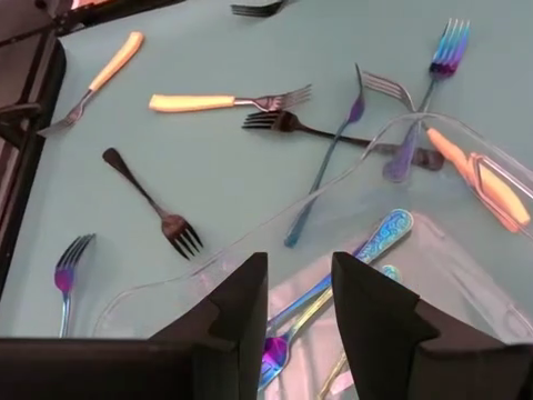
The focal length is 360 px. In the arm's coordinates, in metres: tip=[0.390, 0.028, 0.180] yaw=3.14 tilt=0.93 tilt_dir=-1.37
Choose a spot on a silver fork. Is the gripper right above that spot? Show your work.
Silver fork: pixel (164, 103)
Where the gripper would land: (346, 357)
Error right in the image ≈ -0.179 m
Error up in the image ≈ 0.287 m
Image right, in the arm's axes = (cos(yaw), sin(yaw)) = (cos(3.14), sin(3.14)) = (-1.000, 0.002)
Image up, in the arm's axes = (-sin(yaw), cos(yaw)) = (-0.002, -1.000)
Move = error right * image right + error up * image up = -0.179 * (-1.000, 0.002) + 0.287 * (-0.002, -1.000) = (0.178, -0.287) m
Target = tip + move = (0.390, 0.028) + (0.178, -0.287) = (0.568, -0.259) m
Length of the move = sqrt(0.178^2 + (-0.287)^2) = 0.338 m
Lined up (within 0.02 m)? 0.338 >= 0.02, so no
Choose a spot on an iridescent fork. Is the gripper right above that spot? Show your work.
Iridescent fork: pixel (455, 35)
Where the gripper would land: (346, 357)
Error right in the image ≈ 0.148 m
Error up in the image ≈ 0.298 m
Image right, in the arm's axes = (cos(yaw), sin(yaw)) = (cos(3.14), sin(3.14)) = (-1.000, 0.002)
Image up, in the arm's axes = (-sin(yaw), cos(yaw)) = (-0.002, -1.000)
Move = error right * image right + error up * image up = 0.148 * (-1.000, 0.002) + 0.298 * (-0.002, -1.000) = (-0.149, -0.298) m
Target = tip + move = (0.390, 0.028) + (-0.149, -0.298) = (0.241, -0.270) m
Length of the move = sqrt((-0.149)^2 + (-0.298)^2) = 0.333 m
Lined up (within 0.02 m)? 0.333 >= 0.02, so no
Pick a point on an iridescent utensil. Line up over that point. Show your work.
Iridescent utensil: pixel (359, 103)
Where the gripper would land: (346, 357)
Error right in the image ≈ 0.041 m
Error up in the image ≈ 0.237 m
Image right, in the arm's axes = (cos(yaw), sin(yaw)) = (cos(3.14), sin(3.14)) = (-1.000, 0.002)
Image up, in the arm's axes = (-sin(yaw), cos(yaw)) = (-0.002, -1.000)
Move = error right * image right + error up * image up = 0.041 * (-1.000, 0.002) + 0.237 * (-0.002, -1.000) = (-0.041, -0.237) m
Target = tip + move = (0.390, 0.028) + (-0.041, -0.237) = (0.349, -0.209) m
Length of the move = sqrt((-0.041)^2 + (-0.237)^2) = 0.241 m
Already lined up (within 0.02 m)? 0.241 >= 0.02, so no
